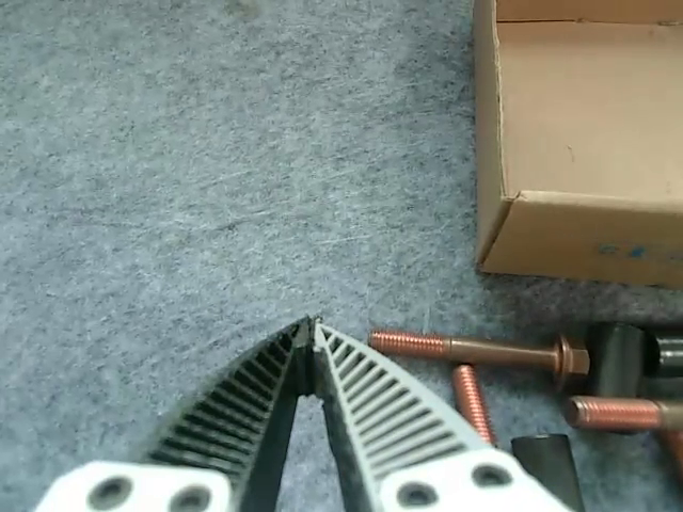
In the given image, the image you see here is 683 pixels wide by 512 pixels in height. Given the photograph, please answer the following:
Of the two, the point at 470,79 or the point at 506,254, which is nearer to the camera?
the point at 506,254

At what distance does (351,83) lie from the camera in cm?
24.4

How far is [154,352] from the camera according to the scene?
18.9 cm

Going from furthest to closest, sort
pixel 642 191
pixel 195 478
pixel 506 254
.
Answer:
pixel 642 191 > pixel 506 254 > pixel 195 478

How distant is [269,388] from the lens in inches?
4.07

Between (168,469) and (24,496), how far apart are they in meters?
0.137

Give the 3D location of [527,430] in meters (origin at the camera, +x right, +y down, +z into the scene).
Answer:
(0.064, 0.060, 0.165)

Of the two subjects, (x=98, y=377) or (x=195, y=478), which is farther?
(x=98, y=377)

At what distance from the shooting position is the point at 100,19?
11.26 inches

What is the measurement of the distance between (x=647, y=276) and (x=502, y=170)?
78 millimetres

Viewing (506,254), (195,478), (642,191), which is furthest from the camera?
(642,191)

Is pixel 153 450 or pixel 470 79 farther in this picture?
pixel 470 79

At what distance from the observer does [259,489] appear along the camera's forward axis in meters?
0.086

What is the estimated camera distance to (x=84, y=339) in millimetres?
195

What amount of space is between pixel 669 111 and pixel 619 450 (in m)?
0.151

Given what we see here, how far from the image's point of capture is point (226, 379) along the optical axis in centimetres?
10.3

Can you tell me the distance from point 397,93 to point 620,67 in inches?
4.16

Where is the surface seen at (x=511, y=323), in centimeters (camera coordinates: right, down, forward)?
(6.4, 2.6, 18.2)

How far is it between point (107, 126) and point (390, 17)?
0.160 metres

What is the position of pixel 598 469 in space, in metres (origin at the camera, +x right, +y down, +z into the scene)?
(0.084, 0.070, 0.159)

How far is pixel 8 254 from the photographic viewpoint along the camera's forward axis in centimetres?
21.6

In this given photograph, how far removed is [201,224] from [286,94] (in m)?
0.082

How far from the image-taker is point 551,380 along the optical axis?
0.565 feet
